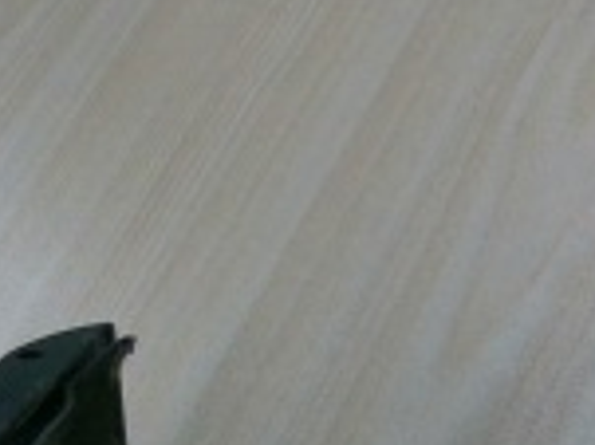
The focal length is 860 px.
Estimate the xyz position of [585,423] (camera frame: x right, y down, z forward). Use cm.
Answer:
(4.1, 2.8, 11.6)

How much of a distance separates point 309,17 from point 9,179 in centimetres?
8.4

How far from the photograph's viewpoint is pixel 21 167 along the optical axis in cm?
21.7

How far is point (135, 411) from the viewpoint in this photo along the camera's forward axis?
0.158 metres

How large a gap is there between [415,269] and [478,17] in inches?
2.17

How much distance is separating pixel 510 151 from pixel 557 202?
14 mm

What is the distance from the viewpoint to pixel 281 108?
0.595 feet

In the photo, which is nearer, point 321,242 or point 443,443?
point 443,443

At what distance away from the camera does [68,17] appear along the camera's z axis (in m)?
0.242

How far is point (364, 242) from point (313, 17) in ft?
0.205

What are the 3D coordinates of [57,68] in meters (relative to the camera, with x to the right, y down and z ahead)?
(-0.061, -0.039, 0.231)

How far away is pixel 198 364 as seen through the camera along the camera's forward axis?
0.157 metres

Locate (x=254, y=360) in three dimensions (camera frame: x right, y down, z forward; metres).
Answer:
(-0.007, 0.025, 0.151)

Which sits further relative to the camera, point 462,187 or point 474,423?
point 462,187

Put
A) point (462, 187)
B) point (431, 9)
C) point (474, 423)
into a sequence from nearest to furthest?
point (474, 423)
point (462, 187)
point (431, 9)

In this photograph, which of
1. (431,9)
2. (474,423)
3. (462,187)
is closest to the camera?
(474,423)

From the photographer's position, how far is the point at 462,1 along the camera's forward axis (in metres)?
0.172

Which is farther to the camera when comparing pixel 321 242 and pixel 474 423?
pixel 321 242

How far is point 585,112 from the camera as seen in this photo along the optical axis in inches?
5.65

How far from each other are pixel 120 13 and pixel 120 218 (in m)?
0.068

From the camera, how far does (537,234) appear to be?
0.445 feet

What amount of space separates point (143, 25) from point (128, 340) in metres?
0.094

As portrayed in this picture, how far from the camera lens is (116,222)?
0.188m
